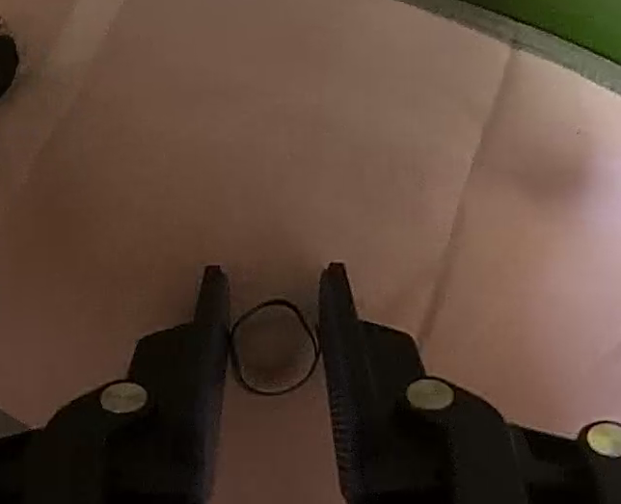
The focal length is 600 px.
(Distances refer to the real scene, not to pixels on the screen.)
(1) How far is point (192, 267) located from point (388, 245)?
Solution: 4.4cm
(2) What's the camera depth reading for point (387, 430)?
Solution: 8.1cm
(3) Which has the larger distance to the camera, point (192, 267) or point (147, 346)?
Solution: Point (192, 267)
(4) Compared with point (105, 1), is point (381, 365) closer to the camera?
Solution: Yes
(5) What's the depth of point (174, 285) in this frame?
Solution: 13.0cm
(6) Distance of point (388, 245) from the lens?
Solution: 13.5cm
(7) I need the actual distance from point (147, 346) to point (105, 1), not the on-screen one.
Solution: 9.7cm
